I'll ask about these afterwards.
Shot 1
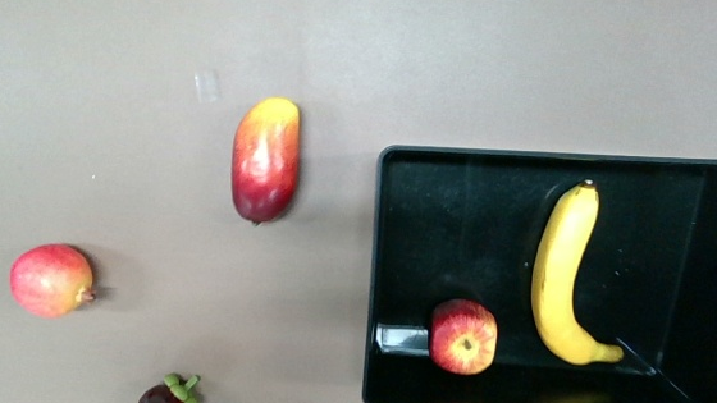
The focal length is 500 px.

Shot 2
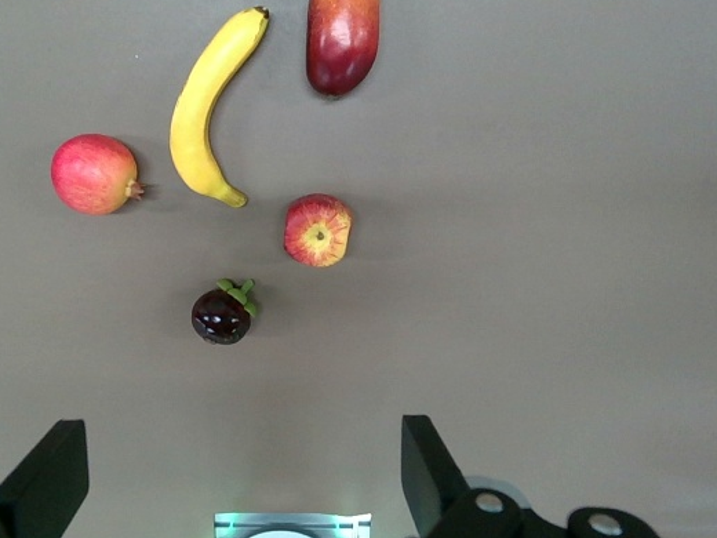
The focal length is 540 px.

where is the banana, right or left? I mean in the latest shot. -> left
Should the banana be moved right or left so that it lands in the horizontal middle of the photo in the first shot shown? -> left
